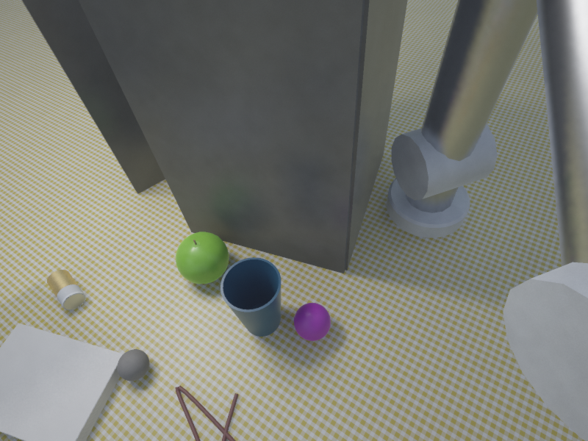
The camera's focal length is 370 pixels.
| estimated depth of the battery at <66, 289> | 56.4 cm |
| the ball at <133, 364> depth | 48.2 cm |
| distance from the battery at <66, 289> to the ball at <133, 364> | 17.9 cm |
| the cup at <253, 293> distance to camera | 53.7 cm |
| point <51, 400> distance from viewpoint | 47.7 cm |
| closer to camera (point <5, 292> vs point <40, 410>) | point <40, 410> |
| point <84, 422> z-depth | 45.8 cm |
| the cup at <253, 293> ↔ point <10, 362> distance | 34.4 cm |
